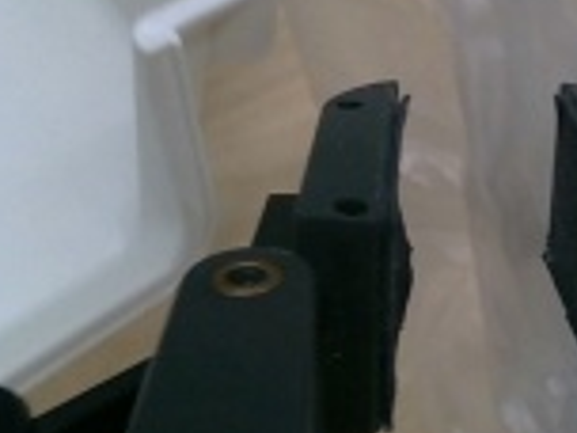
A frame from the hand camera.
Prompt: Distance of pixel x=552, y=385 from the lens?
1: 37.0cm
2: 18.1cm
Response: 2

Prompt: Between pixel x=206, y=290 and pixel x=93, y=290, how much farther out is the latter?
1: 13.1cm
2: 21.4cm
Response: 1

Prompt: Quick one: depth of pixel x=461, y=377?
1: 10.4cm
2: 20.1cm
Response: 2

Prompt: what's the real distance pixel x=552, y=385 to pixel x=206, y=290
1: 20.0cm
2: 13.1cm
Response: 2

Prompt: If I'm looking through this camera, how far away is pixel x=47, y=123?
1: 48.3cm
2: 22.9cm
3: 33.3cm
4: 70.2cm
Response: 2

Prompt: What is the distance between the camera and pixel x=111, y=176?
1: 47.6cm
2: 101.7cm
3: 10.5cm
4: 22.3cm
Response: 4

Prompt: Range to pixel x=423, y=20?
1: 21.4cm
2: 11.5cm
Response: 1

